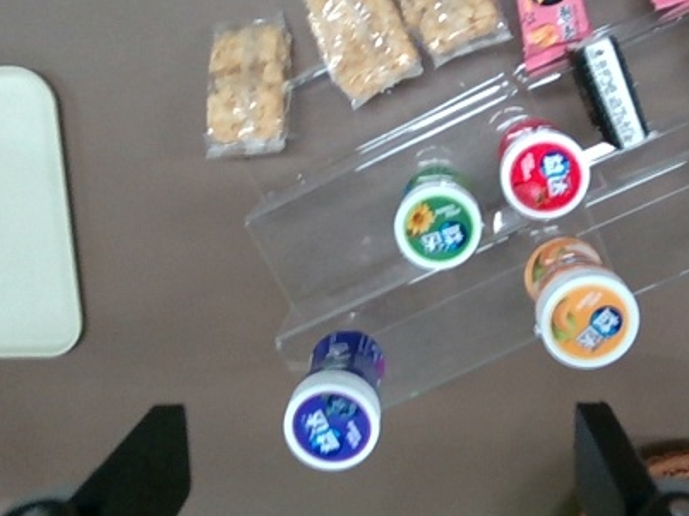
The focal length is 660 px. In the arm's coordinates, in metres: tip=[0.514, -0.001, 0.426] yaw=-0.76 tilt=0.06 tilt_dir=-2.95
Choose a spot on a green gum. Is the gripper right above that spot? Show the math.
Green gum: at (439, 223)
Where the gripper would land: (429, 194)
Error right in the picture ≈ 0.006 m
Error up in the picture ≈ -0.019 m
Picture right, in the arm's axes = (cos(yaw), sin(yaw)) = (cos(-0.76), sin(-0.76)) = (0.725, -0.689)
Picture up, in the arm's axes = (-sin(yaw), cos(yaw)) = (0.689, 0.725)
Move = error right × picture right + error up × picture up = 0.006 × (0.725, -0.689) + (-0.019) × (0.689, 0.725) = (-0.009, -0.018) m
New position = tip + move = (0.514, -0.001) + (-0.009, -0.018) = (0.505, -0.019) m
Distance to move = √((-0.009)² + (-0.018)²) = 0.02012 m
Lined up (within 0.02 m)? 0.02012 ≥ 0.02, so no
